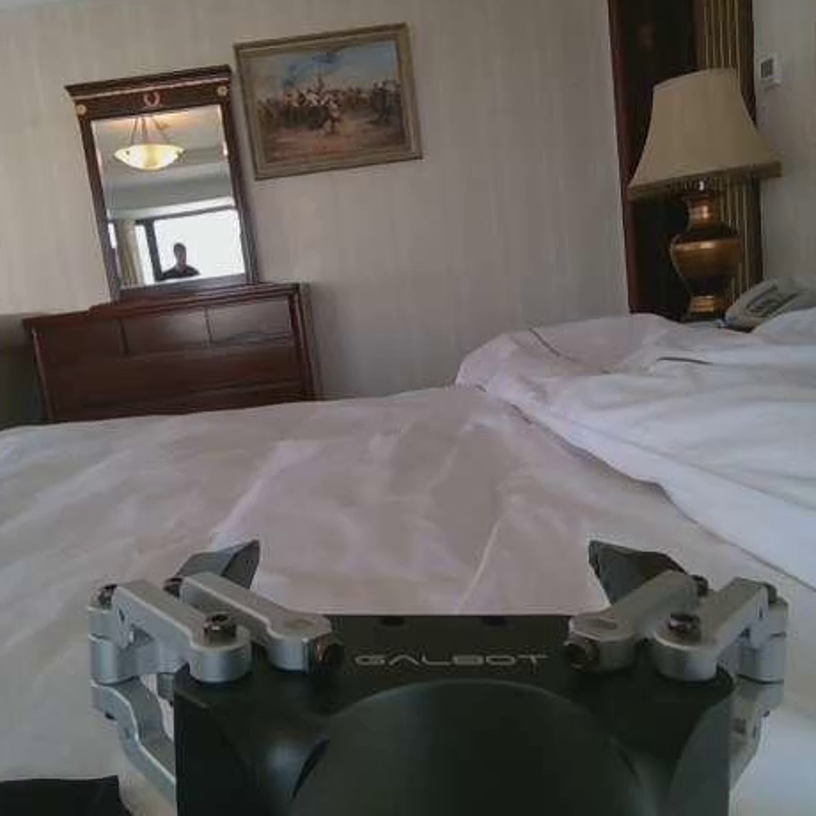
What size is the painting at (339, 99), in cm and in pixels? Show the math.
Physical size ≈ 77.8 cm
Opposite edges: (247, 112), (414, 90)
Size in the image = √((414 - 247)² + (112 - 90)²) = 168 px
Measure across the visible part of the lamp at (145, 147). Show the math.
Physical size ≈ 20.4 cm
Opposite edges: (131, 133), (164, 166)
Size in the image = √((164 - 131)² + (166 - 133)²) = 47 px
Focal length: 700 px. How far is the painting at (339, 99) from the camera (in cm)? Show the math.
Depth = focal length × physical size / size in the image = 700 × 77.8 / 168 = 324.2 cm
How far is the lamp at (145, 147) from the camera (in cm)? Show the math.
Depth = focal length × physical size / size in the image = 700 × 20.4 / 47 = 303.8 cm
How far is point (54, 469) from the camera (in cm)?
102.1
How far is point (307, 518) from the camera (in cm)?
66.9
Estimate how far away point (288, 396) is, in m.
2.947
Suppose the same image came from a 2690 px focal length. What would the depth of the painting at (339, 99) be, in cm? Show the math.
Depth = focal length × physical size / size in the image = 2690 × 77.8 / 168 = 1245.7 cm
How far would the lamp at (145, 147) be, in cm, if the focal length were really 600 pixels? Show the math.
Depth = focal length × physical size / size in the image = 600 × 20.4 / 47 = 260.4 cm
